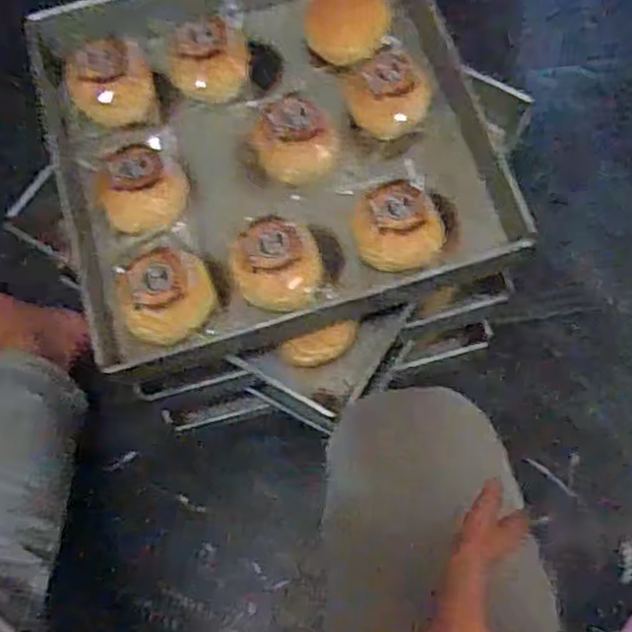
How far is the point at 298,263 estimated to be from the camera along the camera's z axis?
2.130 feet

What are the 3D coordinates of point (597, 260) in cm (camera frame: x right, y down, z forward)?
(38.9, -7.6, 92.6)

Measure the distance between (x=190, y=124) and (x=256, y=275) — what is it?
20.7cm

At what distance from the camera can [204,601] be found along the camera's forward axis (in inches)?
31.65

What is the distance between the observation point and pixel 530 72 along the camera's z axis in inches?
40.72

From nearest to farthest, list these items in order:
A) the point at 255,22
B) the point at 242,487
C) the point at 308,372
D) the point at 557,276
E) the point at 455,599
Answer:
the point at 455,599, the point at 308,372, the point at 255,22, the point at 242,487, the point at 557,276

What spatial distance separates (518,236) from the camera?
64.3cm

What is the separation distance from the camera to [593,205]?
0.946 meters

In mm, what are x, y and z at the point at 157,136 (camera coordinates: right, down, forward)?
(-164, -185, 743)

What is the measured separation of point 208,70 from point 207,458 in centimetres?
44.4

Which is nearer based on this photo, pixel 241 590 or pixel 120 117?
pixel 120 117

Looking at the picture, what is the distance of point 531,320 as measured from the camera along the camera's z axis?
0.931 metres

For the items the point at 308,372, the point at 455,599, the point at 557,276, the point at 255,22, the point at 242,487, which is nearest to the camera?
the point at 455,599

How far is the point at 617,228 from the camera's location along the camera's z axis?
92.3 cm

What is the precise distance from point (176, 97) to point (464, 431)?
18.02 inches

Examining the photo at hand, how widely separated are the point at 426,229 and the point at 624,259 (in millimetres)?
416

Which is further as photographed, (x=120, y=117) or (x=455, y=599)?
(x=120, y=117)

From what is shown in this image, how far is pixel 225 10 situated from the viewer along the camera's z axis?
76.3cm

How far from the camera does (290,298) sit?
643mm

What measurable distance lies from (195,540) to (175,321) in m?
0.330

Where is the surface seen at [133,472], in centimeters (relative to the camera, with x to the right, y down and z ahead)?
(-21.7, 18.8, 81.9)

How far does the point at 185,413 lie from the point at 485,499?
0.529m

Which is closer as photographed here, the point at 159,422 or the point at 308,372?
the point at 308,372
